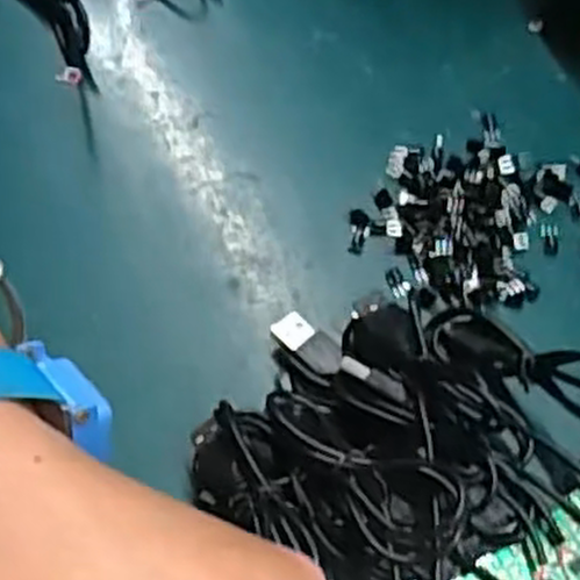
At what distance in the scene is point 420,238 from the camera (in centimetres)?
37.0

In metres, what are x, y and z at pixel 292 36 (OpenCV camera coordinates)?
(0.002, -0.109, 0.422)

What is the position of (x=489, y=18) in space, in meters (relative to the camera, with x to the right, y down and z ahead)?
(0.090, -0.120, 0.430)

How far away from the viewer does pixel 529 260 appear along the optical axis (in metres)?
0.367

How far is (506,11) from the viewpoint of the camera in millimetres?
432

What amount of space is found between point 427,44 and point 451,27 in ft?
0.048

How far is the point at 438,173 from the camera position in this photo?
1.260 feet

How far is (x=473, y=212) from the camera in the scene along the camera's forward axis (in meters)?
0.372

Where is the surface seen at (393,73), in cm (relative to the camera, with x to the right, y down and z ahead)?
(4.6, -9.2, 41.7)

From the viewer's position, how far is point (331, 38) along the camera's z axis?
42.3 cm

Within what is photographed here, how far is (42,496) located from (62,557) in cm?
1.5

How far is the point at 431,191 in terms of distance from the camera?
1.244 feet

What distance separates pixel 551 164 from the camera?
38.9cm

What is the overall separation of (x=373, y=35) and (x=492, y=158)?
0.276ft

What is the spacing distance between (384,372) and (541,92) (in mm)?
174

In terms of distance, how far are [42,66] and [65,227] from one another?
80mm

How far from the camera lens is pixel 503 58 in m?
0.422

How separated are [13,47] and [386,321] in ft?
0.681
